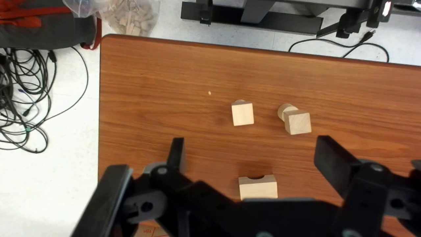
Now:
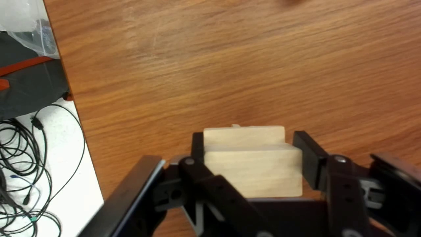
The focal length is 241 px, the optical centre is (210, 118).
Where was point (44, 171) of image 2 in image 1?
[47, 96]
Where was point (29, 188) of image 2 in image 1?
[31, 104]
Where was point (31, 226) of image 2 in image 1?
[24, 134]
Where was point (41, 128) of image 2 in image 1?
[54, 61]
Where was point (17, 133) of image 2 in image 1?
[33, 57]
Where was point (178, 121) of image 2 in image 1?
[150, 153]
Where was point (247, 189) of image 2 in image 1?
hidden
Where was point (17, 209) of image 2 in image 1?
[17, 117]
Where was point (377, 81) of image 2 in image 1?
[250, 172]
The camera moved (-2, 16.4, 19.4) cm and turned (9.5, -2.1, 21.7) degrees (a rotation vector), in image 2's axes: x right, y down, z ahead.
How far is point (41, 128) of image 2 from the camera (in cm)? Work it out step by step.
Match in image 1: (54, 61)
Lens distortion: small
With the camera's turn undone = (54, 61) rotated by (-9.5, 2.1, -21.7) degrees = (65, 160)
Parallax in y = 160 - 128 = 32 px
Pixels from centre = 160 - 118 = 42 px
Depth = (focal length × move down - pixels from centre × move ahead) / parallax = (241 × 16.4 - 42 × 19.4) / 32 = (3952.4 - 814.8) / 32 = 3137.6 / 32 = 98.0 cm
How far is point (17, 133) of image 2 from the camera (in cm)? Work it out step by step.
Match in image 1: (33, 57)
Lens distortion: small
With the camera's turn undone = (33, 57) rotated by (-9.5, 2.1, -21.7) degrees = (45, 164)
Parallax in y = 164 - 133 = 31 px
Pixels from centre = 164 - 118 = 46 px
Depth = (focal length × move down - pixels from centre × move ahead) / parallax = (241 × 16.4 - 46 × 19.4) / 31 = (3952.4 - 892.4) / 31 = 3060 / 31 = 98.7 cm
